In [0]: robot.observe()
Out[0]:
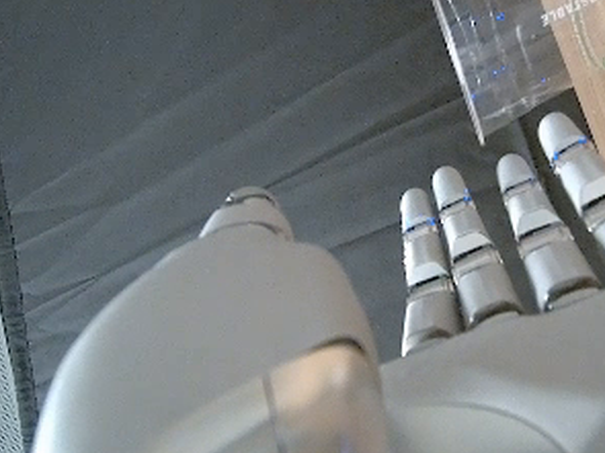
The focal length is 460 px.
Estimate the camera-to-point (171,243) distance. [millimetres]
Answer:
about 701 mm
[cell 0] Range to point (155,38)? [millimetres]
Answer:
about 746 mm
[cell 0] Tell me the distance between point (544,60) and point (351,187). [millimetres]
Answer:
about 402 mm
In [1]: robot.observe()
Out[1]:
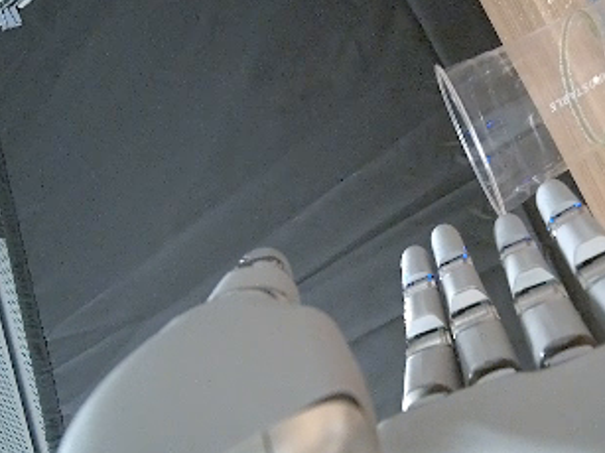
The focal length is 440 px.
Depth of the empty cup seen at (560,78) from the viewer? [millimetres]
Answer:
about 202 mm
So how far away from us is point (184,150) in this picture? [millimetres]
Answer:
about 790 mm
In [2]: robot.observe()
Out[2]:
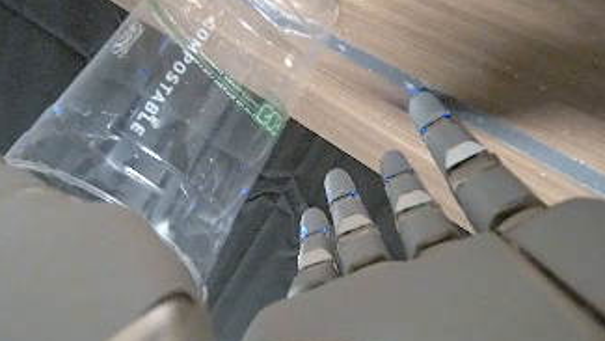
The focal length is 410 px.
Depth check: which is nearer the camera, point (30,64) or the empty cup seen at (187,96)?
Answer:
the empty cup seen at (187,96)
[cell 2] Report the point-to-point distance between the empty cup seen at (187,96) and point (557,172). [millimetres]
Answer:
about 149 mm
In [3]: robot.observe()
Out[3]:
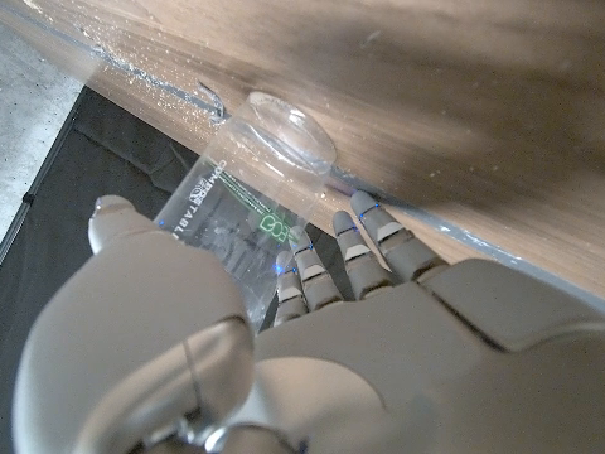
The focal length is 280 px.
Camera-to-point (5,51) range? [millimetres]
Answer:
about 617 mm
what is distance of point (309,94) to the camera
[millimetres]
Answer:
about 120 mm
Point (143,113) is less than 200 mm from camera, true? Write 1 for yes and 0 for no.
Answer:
0
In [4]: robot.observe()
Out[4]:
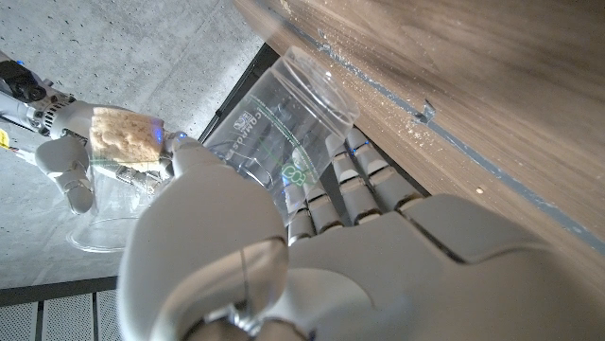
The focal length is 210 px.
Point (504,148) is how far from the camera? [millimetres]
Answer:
about 153 mm
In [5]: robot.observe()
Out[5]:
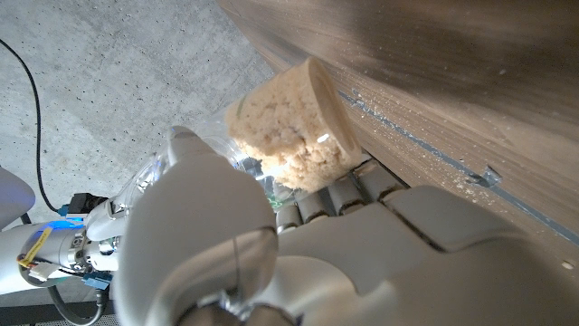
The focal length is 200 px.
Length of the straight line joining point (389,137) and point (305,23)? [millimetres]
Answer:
about 191 mm
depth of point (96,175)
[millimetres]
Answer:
about 781 mm
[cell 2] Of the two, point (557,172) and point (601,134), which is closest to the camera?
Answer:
point (601,134)
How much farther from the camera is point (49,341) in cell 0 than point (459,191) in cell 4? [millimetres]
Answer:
501 mm
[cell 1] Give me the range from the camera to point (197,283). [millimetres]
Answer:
about 722 mm
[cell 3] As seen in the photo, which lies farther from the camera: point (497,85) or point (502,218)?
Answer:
point (502,218)
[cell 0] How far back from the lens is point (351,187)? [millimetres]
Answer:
about 583 mm
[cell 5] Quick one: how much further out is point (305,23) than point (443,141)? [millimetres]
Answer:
about 44 mm
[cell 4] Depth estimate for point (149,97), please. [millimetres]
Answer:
about 787 mm
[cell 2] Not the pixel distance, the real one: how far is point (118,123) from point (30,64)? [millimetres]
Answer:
about 714 mm
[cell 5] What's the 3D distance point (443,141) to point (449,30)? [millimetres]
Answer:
about 118 mm
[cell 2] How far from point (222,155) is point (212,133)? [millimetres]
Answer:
about 8 mm
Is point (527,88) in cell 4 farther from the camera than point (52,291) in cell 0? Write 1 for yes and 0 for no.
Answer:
0
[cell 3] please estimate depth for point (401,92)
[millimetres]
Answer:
about 90 mm
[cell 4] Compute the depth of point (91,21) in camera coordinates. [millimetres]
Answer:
about 588 mm
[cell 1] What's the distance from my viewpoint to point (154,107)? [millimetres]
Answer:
about 841 mm
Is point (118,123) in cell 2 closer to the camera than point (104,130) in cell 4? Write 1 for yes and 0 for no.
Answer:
1
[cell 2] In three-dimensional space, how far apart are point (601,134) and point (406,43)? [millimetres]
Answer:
about 69 mm
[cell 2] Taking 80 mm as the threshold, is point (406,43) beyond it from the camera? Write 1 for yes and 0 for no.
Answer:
1
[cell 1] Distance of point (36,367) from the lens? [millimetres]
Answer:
about 823 mm
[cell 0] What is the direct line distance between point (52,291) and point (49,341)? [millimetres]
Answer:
about 65 mm
